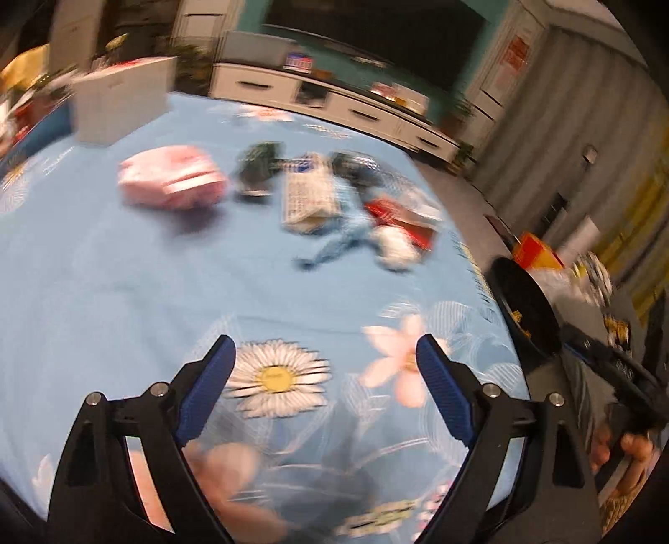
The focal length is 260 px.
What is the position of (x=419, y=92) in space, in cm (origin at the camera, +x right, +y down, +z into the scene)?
(81.8, -151.3, 171.6)

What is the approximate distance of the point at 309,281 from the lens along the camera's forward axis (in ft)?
0.712

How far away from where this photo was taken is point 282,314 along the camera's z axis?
0.615 feet

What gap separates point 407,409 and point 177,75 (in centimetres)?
217.6

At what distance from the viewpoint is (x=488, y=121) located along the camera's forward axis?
6.150ft

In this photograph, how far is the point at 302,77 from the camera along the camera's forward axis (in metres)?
1.377

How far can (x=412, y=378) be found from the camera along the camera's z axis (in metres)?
0.186

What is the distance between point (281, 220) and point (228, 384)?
0.551 feet

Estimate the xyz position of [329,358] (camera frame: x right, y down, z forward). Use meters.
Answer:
(0.004, 0.064, 0.177)

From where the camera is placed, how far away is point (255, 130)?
0.388 meters

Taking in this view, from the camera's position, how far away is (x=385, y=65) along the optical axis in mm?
1538

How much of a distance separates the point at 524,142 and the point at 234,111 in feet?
8.413

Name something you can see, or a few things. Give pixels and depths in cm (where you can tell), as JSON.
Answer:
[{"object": "white box", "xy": [121, 101]}, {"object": "pink pack", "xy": [172, 176], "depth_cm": 15.6}]

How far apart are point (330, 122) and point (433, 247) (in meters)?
1.722

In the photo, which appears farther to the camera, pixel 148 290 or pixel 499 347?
pixel 499 347

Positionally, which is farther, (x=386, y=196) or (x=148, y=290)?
(x=386, y=196)

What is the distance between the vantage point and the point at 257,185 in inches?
9.64

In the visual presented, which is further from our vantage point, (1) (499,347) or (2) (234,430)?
(1) (499,347)
